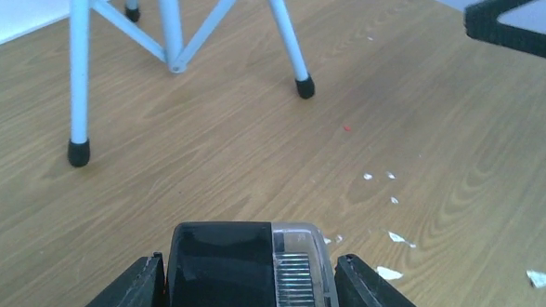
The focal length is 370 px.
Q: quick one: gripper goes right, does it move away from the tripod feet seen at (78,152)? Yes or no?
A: Yes.
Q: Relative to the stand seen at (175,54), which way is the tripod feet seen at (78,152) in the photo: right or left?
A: Left.
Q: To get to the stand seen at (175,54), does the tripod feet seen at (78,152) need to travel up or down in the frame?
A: Up.
